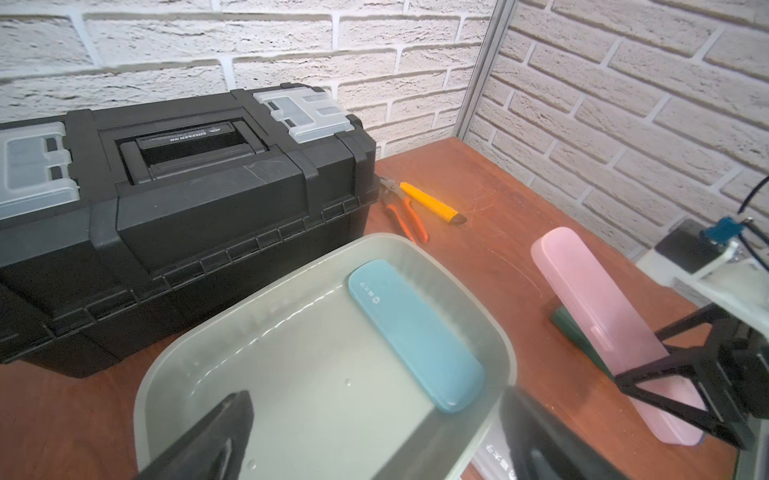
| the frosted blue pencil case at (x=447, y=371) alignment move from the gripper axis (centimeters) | 8.4 to the right, then 19.0 down |
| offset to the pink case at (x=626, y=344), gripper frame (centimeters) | 24.4 to the right, then 11.1 down, then 13.3 forward |
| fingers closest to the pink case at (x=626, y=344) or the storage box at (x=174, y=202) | storage box |
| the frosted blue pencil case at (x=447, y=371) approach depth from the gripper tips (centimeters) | 17.0 |
